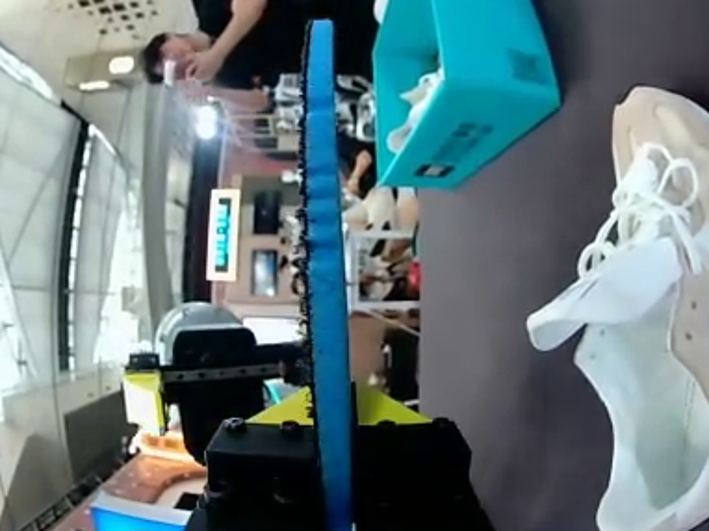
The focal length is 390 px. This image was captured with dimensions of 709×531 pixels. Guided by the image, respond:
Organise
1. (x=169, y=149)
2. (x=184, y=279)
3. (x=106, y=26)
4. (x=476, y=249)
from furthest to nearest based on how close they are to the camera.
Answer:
(x=184, y=279) > (x=169, y=149) > (x=106, y=26) > (x=476, y=249)

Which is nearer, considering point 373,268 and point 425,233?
point 425,233

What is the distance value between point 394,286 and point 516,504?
277.9 centimetres

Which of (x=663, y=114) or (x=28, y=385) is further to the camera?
(x=28, y=385)

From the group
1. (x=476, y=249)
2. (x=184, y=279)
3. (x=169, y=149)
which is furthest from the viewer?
(x=184, y=279)

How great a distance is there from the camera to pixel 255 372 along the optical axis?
0.264 meters

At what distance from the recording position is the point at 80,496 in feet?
12.570

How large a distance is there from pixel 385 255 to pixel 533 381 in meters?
2.609

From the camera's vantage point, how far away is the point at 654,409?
17.8 centimetres

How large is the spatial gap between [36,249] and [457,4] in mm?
6344

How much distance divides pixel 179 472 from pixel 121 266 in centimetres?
398.4

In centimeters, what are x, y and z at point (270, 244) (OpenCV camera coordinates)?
(-152.0, -37.8, 693.4)

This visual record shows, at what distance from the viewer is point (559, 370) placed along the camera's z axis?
0.376 m

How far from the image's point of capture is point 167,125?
6.063 meters

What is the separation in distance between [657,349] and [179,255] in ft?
25.313

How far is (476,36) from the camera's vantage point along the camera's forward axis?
344mm

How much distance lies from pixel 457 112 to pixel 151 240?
7.074m

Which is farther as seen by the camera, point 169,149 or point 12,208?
point 169,149

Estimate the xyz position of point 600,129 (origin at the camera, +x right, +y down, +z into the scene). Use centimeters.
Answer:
(23.5, -12.4, 30.1)

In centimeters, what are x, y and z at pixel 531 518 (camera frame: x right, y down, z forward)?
(22.2, 32.0, 37.7)

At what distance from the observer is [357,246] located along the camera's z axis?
2764mm

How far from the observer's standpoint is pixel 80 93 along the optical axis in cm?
502.6

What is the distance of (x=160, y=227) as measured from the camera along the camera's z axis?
6.387m
